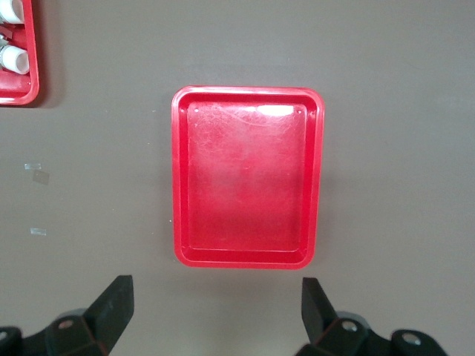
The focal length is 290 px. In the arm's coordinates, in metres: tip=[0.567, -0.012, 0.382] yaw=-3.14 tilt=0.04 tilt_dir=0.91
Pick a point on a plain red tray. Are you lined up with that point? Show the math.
Plain red tray: pixel (248, 176)
Going straight down, the gripper lands at: (236, 181)
Offset right in the image: about 0.023 m
Offset up in the image: about 0.009 m
Image right, in the arm's axes = (cos(yaw), sin(yaw)) = (cos(-3.14), sin(-3.14)) = (-1.000, -0.002)
Image up, in the arm's axes = (-sin(yaw), cos(yaw)) = (0.002, -1.000)
Move = offset right * image right + offset up * image up = 0.023 * (-1.000, -0.002) + 0.009 * (0.002, -1.000) = (-0.023, -0.009) m
Goal = tip + move = (0.567, -0.012) + (-0.023, -0.009) = (0.544, -0.021) m
Length of the move = sqrt((-0.023)^2 + (-0.009)^2) = 0.025 m
Lined up (within 0.02 m)? 0.025 >= 0.02, so no
